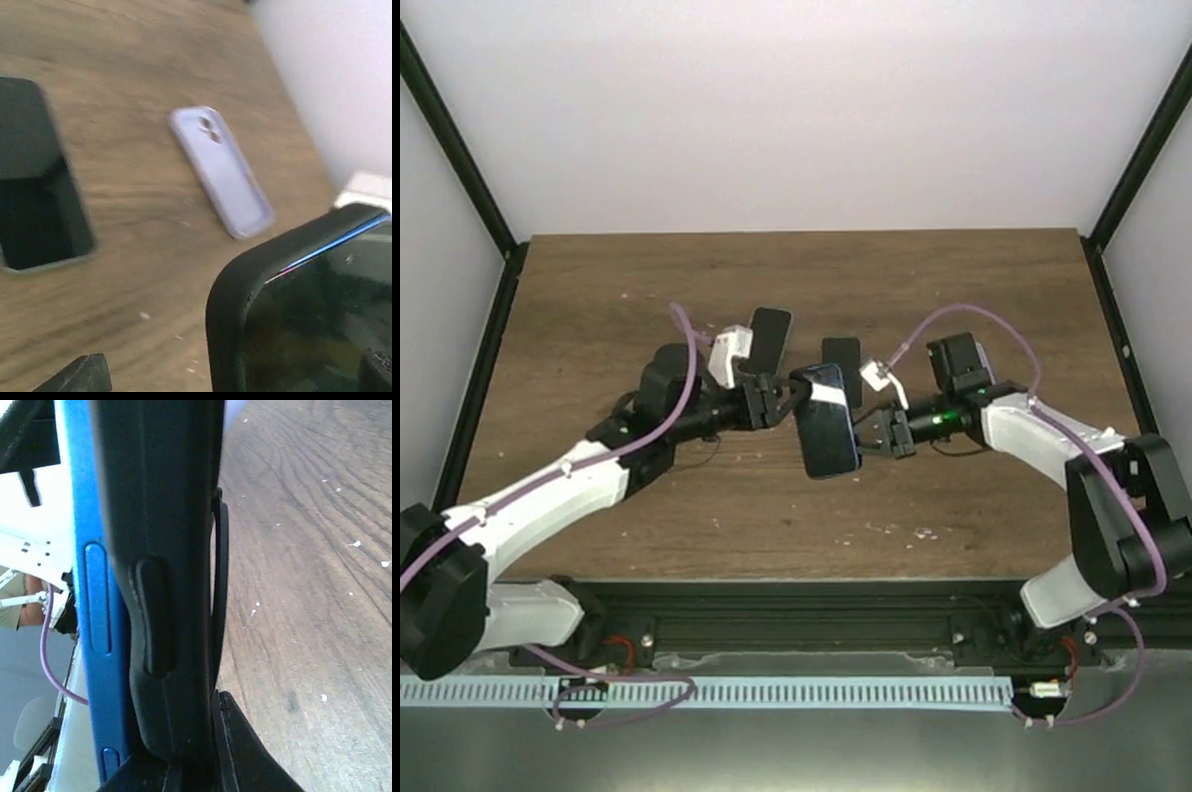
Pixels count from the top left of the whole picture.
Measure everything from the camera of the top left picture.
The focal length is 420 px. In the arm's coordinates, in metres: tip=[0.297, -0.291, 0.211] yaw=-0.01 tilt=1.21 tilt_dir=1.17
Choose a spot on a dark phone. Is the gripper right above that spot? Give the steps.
Dark phone: at (18, 168)
Going straight down, the gripper lands at: (233, 378)
Error right in the picture: about -0.022 m
Error up in the picture: about 0.171 m
Picture right, in the arm's axes = (cos(yaw), sin(yaw)) = (cos(-0.01), sin(-0.01)) = (1.000, -0.010)
Picture up, in the arm's axes = (-sin(yaw), cos(yaw)) = (0.010, 1.000)
Move = error right * picture right + error up * picture up = -0.022 * (1.000, -0.010) + 0.171 * (0.010, 1.000) = (-0.020, 0.171) m
New position = tip + move = (0.297, -0.291) + (-0.020, 0.171) = (0.277, -0.120) m
Length of the move = sqrt((-0.020)^2 + 0.171^2) = 0.172 m
Lined up (within 0.02 m)? 0.172 >= 0.02, so no
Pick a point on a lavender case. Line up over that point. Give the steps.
Lavender case: at (222, 173)
Going straight down, the gripper lands at: (233, 378)
Error right in the picture: about 0.171 m (as if seen from straight overhead; perspective puts the point's pixel left of the landing spot)
Error up in the picture: about 0.287 m
Picture right, in the arm's axes = (cos(yaw), sin(yaw)) = (cos(-0.01), sin(-0.01)) = (1.000, -0.010)
Picture up, in the arm's axes = (-sin(yaw), cos(yaw)) = (0.010, 1.000)
Move = error right * picture right + error up * picture up = 0.171 * (1.000, -0.010) + 0.287 * (0.010, 1.000) = (0.174, 0.285) m
New position = tip + move = (0.297, -0.291) + (0.174, 0.285) = (0.471, -0.006) m
Length of the move = sqrt(0.174^2 + 0.285^2) = 0.334 m
Lined up before moving (within 0.02 m)? 0.334 >= 0.02, so no
